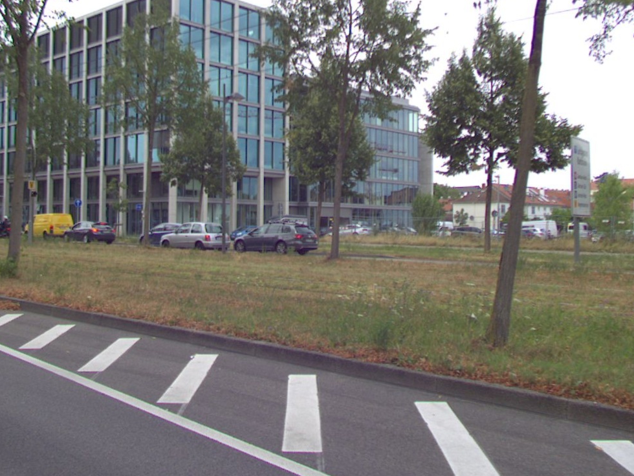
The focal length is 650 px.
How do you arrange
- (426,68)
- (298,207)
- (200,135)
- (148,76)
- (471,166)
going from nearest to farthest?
(426,68) → (200,135) → (148,76) → (471,166) → (298,207)

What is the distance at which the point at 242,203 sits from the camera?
70679 mm

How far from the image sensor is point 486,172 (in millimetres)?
29340

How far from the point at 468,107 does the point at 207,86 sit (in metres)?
11.6

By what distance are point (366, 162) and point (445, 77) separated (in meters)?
8.39

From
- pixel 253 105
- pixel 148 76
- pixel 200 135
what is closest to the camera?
pixel 200 135

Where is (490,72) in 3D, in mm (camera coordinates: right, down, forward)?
(7812, -7291, 29676)

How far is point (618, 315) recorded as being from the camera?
918 centimetres

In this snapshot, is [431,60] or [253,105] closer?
[431,60]

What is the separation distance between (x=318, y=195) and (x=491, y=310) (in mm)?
27767

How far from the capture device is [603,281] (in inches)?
624

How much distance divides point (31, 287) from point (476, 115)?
22310 millimetres

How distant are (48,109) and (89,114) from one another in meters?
2.07

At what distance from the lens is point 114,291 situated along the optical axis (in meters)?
10.8

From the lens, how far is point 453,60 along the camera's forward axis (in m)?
29.3

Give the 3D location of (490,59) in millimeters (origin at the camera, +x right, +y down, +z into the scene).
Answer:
(7658, -7752, 29263)

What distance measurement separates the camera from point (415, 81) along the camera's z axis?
21.6 meters

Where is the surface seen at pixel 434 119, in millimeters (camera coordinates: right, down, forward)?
(5420, -5396, 30501)

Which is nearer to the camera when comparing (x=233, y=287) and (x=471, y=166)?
(x=233, y=287)

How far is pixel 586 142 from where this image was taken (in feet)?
86.9

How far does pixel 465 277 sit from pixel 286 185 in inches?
2284

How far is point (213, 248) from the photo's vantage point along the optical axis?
2792 cm

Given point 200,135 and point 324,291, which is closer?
point 324,291
